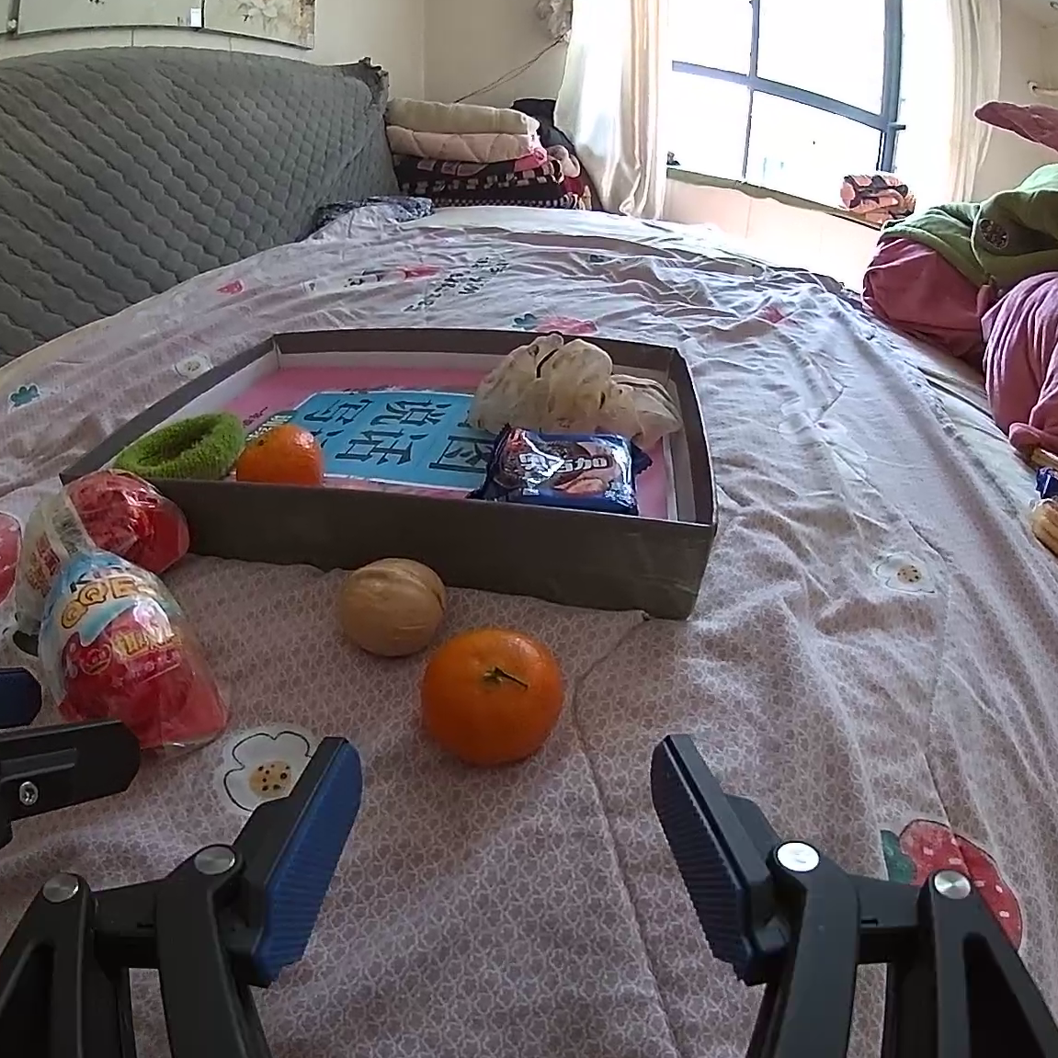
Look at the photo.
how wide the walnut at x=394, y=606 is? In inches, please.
about 1.4 inches
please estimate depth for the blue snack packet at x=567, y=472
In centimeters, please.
about 20.6 centimeters
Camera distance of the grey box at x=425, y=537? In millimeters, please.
about 194 millimeters
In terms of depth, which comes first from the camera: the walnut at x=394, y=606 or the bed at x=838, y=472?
the walnut
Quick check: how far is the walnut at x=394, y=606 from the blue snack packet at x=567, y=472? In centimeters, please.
about 8.4 centimeters
